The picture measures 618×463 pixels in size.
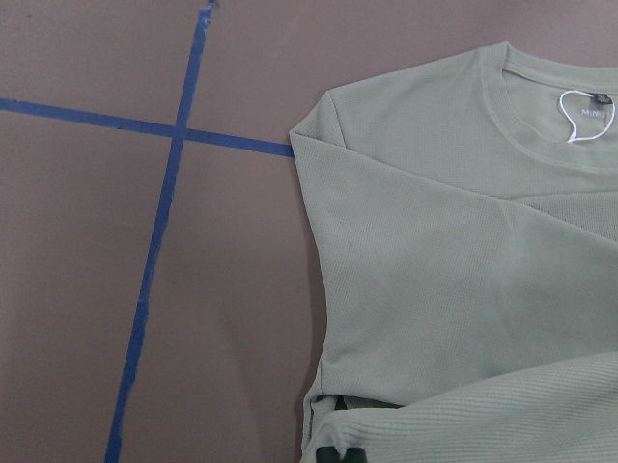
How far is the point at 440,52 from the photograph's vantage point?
1.296 ft

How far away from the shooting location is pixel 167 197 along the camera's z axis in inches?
13.98

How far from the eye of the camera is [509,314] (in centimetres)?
35.5

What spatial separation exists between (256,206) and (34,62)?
21.8 centimetres

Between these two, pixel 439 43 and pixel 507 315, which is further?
pixel 439 43

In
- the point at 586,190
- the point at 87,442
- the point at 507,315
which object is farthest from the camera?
the point at 586,190

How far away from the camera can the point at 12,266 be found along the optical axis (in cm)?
33.7

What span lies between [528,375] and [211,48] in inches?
13.29

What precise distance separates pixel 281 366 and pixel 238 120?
0.656ft

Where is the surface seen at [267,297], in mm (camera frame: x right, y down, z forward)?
(-32, 49, 347)

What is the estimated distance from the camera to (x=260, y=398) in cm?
33.4

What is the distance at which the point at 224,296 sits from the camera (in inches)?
13.59

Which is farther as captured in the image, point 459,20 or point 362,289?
point 459,20

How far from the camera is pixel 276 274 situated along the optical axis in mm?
351

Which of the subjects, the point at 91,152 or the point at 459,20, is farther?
the point at 459,20

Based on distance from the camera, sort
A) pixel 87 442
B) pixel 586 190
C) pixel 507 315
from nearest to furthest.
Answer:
pixel 87 442
pixel 507 315
pixel 586 190

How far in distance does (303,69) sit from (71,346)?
28.5cm

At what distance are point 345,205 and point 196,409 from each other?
0.624ft

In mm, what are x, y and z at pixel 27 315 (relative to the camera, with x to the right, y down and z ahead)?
(-209, 61, 332)

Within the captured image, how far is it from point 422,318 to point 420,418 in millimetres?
141

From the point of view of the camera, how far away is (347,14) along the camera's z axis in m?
0.394

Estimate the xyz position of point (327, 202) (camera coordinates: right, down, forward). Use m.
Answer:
(0.014, -0.025, 0.356)

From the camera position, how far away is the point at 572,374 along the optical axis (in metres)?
0.253
